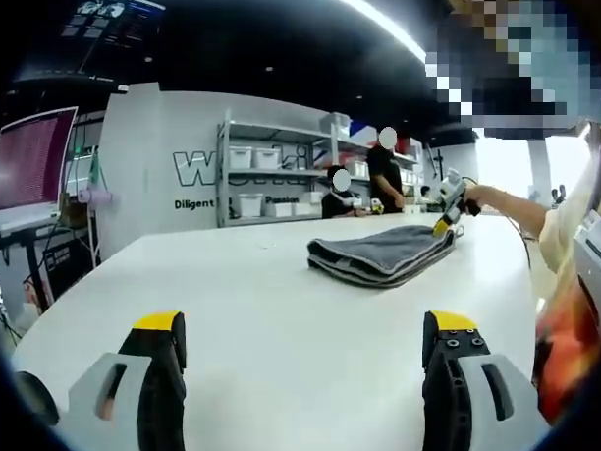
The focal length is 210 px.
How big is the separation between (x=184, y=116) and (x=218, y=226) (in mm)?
1625

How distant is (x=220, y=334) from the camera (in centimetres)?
16.6

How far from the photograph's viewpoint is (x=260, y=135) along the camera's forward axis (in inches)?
101.83

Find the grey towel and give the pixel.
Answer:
(383, 253)

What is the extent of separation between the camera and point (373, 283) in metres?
0.266

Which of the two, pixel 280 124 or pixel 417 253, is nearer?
pixel 417 253

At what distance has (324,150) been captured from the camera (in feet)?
11.315

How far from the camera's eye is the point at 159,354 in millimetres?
60

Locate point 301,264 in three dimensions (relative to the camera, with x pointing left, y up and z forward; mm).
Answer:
(-3, -75, 392)

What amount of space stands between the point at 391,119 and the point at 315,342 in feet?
15.661

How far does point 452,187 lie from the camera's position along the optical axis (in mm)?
448

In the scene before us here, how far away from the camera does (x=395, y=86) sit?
2.630m

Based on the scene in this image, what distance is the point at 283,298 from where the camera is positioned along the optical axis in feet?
0.821

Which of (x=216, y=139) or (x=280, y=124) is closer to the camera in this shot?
(x=216, y=139)

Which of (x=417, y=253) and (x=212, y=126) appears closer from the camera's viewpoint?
(x=417, y=253)

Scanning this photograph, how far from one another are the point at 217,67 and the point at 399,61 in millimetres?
2447

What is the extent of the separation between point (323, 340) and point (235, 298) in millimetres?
136

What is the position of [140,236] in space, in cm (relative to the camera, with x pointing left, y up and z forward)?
(200.7, -13.9, 205.6)
